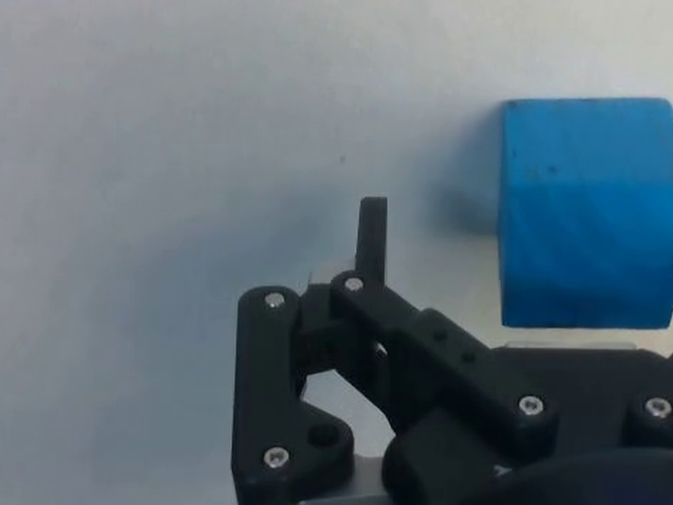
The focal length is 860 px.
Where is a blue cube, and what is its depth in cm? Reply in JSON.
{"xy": [600, 177], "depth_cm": 22.4}
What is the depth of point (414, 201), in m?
0.288
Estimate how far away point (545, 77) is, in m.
0.258
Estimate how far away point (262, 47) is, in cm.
25.6
